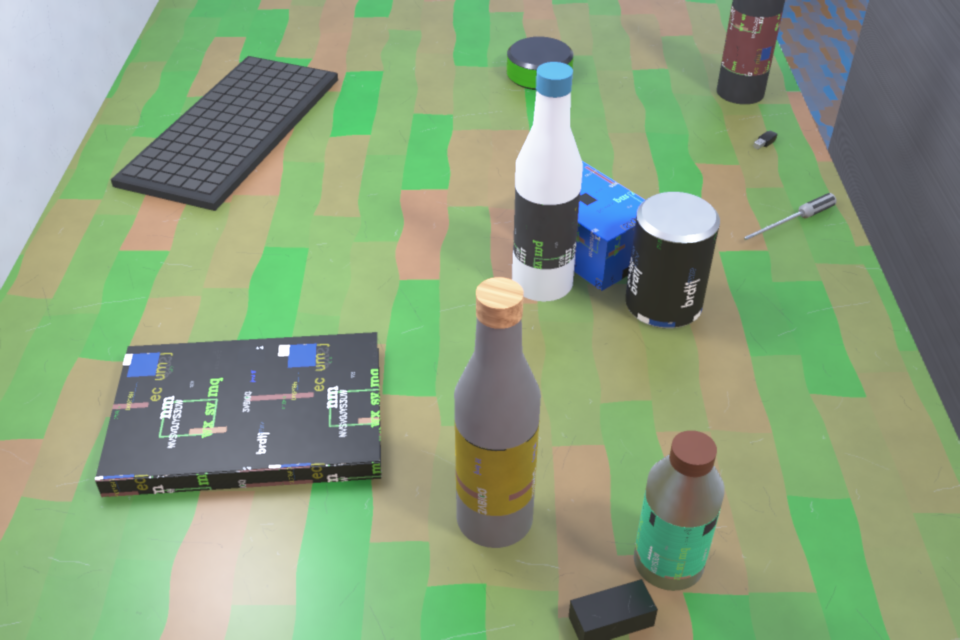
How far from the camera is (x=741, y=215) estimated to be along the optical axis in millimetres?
1082

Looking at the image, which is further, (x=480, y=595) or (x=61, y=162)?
(x=61, y=162)

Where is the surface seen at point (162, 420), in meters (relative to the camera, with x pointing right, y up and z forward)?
(-0.263, -0.083, 0.834)

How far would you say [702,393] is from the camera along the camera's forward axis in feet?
2.912

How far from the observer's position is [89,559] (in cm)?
75.8

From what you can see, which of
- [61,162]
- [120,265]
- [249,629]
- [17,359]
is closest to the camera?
[249,629]

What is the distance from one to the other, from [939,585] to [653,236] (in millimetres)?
356

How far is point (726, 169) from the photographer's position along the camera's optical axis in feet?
3.763

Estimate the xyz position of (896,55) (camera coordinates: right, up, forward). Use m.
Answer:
(0.650, 0.413, 1.573)

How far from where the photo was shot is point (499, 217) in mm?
1078

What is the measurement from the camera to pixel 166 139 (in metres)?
1.159

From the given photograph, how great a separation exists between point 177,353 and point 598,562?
0.411m

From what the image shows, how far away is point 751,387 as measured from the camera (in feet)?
2.931

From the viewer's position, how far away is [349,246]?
1.040 metres

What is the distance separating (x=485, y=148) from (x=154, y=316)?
432 mm

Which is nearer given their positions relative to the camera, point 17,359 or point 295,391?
point 295,391

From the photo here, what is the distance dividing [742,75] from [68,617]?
0.946 metres
